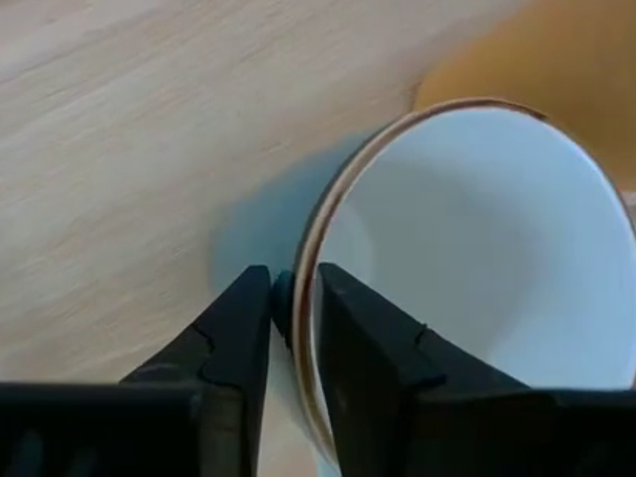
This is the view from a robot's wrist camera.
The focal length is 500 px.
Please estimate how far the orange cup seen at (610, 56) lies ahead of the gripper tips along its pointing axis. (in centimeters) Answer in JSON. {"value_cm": 3.8}
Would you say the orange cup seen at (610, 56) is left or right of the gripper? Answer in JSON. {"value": "right"}
